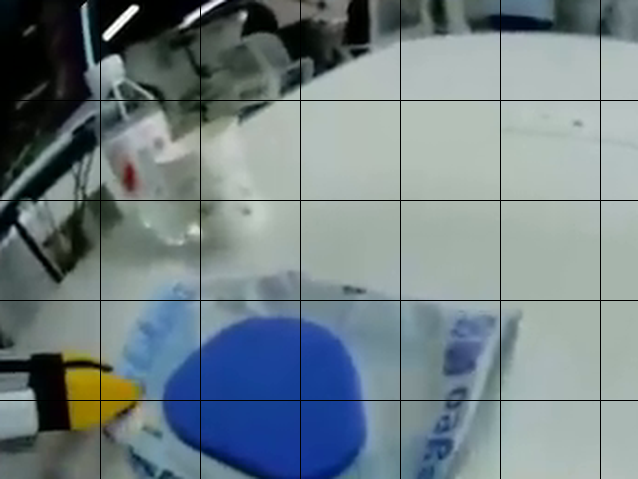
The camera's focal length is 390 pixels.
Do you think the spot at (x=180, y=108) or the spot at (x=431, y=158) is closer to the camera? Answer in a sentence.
Comparing the spot at (x=180, y=108) with the spot at (x=431, y=158), the nearer to the camera is the spot at (x=431, y=158).

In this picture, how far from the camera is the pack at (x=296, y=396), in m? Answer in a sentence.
The pack at (x=296, y=396) is at a depth of 0.150 m.

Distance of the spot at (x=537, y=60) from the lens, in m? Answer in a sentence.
The distance from the camera to the spot at (x=537, y=60) is 0.490 m.

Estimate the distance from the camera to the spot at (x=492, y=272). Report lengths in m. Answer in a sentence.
The estimated depth of the spot at (x=492, y=272) from the camera is 0.177 m.

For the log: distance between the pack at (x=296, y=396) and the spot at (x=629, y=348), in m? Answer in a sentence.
distance from the pack at (x=296, y=396) to the spot at (x=629, y=348) is roughly 0.139 m

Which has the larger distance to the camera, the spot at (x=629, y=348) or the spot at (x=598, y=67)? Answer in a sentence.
Between the spot at (x=629, y=348) and the spot at (x=598, y=67), the more distant from the lens is the spot at (x=598, y=67).

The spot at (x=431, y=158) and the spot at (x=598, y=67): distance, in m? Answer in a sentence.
Measured point to point, the spot at (x=431, y=158) and the spot at (x=598, y=67) are 0.362 m apart.

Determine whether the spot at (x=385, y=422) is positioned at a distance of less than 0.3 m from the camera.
Yes.

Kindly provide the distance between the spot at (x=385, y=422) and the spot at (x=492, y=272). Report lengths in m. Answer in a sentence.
The straight-line distance between the spot at (x=385, y=422) and the spot at (x=492, y=272) is 0.093 m.

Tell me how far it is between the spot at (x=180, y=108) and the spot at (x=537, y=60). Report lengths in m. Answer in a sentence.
The straight-line distance between the spot at (x=180, y=108) and the spot at (x=537, y=60) is 4.402 m.

